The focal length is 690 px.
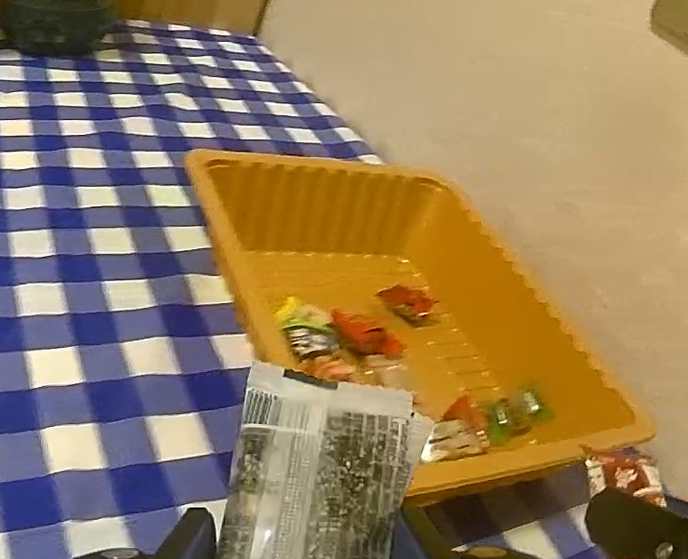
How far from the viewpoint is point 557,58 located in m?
0.51

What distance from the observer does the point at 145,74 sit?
67.7 centimetres

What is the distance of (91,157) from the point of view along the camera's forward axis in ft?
1.71

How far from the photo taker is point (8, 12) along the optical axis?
0.61 m

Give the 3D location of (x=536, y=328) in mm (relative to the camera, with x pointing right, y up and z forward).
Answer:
(125, -30, 437)

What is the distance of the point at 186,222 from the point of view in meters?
0.49

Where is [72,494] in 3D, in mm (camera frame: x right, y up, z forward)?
(-123, -96, 287)

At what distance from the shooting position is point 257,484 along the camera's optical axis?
14.8 centimetres

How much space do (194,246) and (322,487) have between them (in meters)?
0.34

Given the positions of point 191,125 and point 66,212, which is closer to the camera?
point 66,212

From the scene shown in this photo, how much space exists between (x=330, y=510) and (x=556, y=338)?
0.31 m

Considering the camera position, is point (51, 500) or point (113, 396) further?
point (113, 396)

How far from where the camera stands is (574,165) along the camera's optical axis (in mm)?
500

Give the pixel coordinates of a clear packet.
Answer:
(316, 539)

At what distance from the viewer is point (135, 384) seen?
355mm

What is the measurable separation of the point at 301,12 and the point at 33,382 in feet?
2.00

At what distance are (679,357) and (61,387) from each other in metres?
0.39
